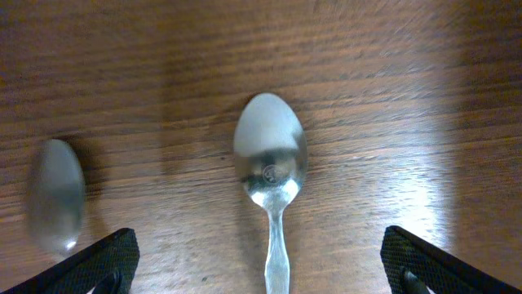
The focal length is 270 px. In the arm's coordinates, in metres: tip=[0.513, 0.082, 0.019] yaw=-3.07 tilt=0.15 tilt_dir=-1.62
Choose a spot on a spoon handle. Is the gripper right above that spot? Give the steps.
Spoon handle: pixel (278, 265)
Where the gripper would land: (258, 207)
Error right in the image ≈ 0.009 m
Error up in the image ≈ -0.026 m
Image right, in the arm's axes = (cos(yaw), sin(yaw)) = (cos(-3.07), sin(-3.07)) = (-0.997, -0.072)
Image up, in the arm's axes = (-sin(yaw), cos(yaw)) = (0.072, -0.997)
Move = error right · image right + error up · image up = 0.009 · (-0.997, -0.072) + (-0.026) · (0.072, -0.997) = (-0.011, 0.025) m
Target = tip + move = (0.513, 0.082) + (-0.011, 0.025) = (0.502, 0.107) m
Distance to move = √((-0.011)² + 0.025²) = 0.027 m
Lined up (within 0.02 m)? 0.027 ≥ 0.02, so no
